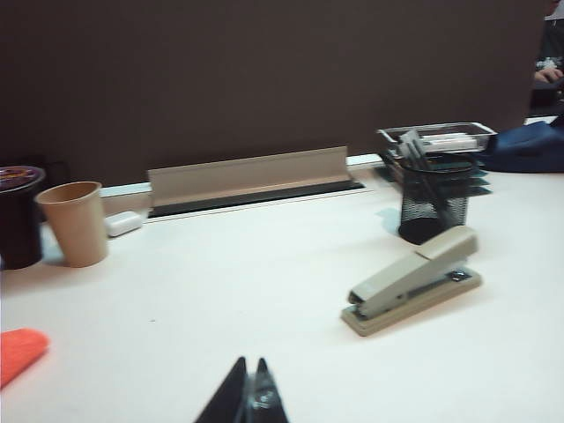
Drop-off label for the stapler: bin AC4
which of the point at 394,215 and the stapler seen at 415,279 does the camera see from farther away -> point at 394,215
Measure the stapler seen at 415,279 to the point at 53,374, straight line. Give it in centimeters. Just the number. -> 33.5
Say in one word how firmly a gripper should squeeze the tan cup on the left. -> Gently
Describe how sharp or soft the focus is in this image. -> Slightly soft and blurry
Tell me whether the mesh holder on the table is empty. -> No, there are items standing in the mesh holder.
Find out if the point at 75,30 is farther than 30 centimetres from the camera
True or false? -> true
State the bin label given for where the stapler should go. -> Bin AC4
